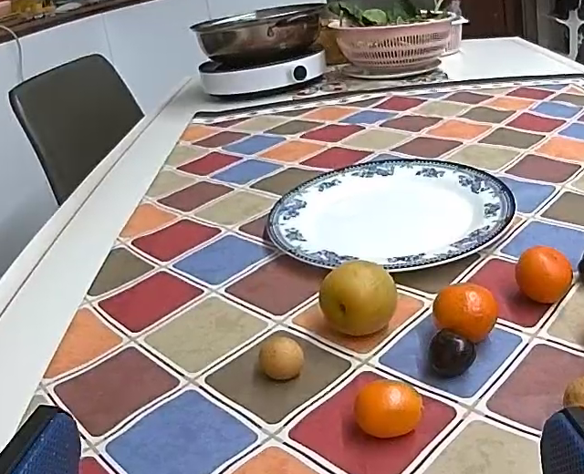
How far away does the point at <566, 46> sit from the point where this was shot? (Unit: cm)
215
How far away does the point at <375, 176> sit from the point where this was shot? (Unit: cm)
57
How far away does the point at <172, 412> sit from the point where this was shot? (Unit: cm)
32
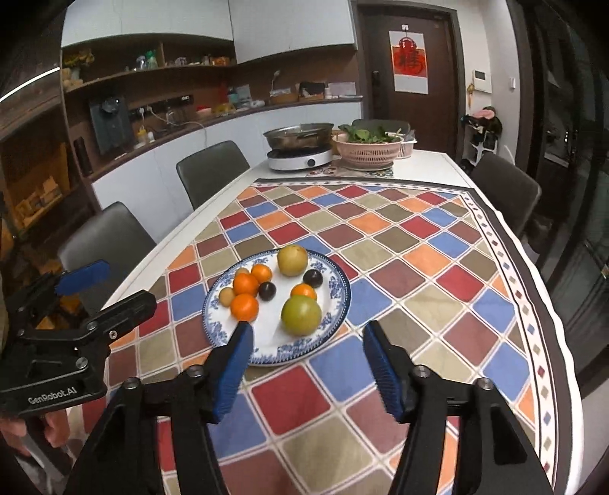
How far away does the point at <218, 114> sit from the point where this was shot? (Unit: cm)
151
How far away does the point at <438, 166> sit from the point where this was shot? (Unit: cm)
76
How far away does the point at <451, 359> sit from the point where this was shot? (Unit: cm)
23
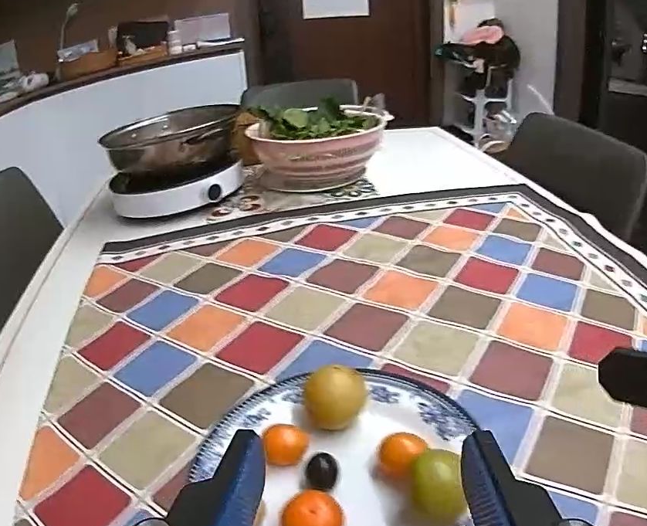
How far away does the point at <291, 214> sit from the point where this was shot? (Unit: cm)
75
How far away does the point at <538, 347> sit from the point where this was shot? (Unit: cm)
42
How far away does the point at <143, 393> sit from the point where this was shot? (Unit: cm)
41
